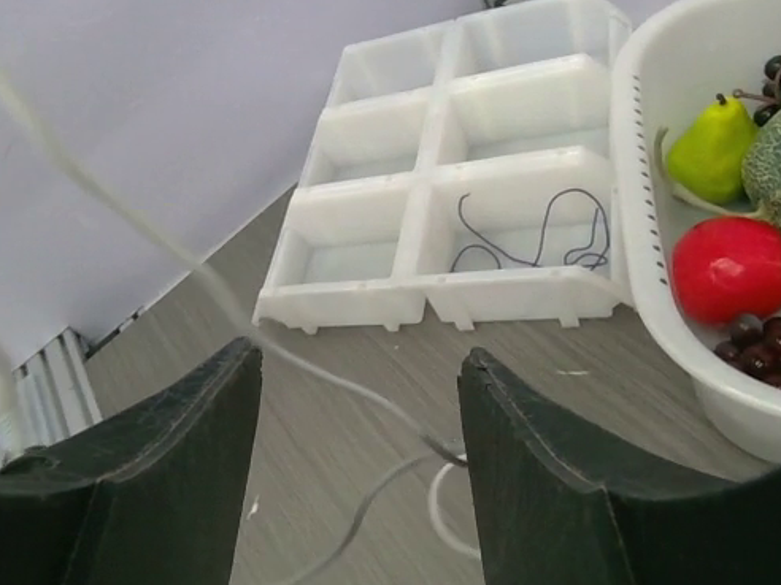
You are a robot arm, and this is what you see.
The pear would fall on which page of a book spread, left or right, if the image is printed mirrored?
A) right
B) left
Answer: B
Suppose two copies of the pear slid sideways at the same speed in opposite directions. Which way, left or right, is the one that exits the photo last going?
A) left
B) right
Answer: A
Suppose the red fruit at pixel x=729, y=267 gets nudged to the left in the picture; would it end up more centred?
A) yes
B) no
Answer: A
